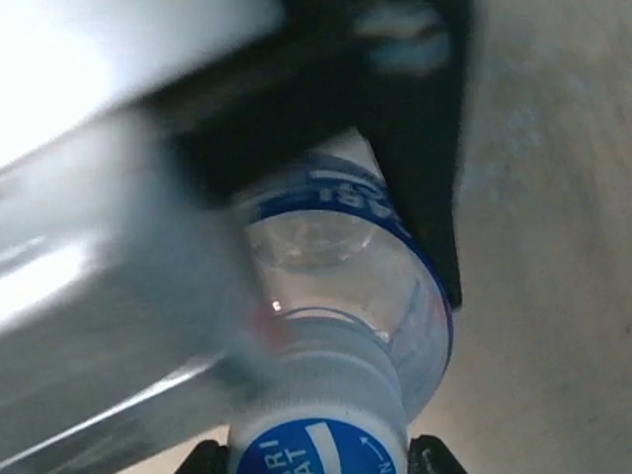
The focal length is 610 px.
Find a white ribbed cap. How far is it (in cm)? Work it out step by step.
Pixel: (319, 456)
Opposite edges: (230, 434), (406, 434)
Span in the image = 406 - 230 = 176 px
True span ≈ 2.6 cm
Depth = focal length * true span / span in the image = 610 * 2.6 / 176 = 9.0 cm
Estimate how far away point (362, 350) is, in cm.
10.2
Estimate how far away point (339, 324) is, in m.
0.107
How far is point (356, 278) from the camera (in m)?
0.123
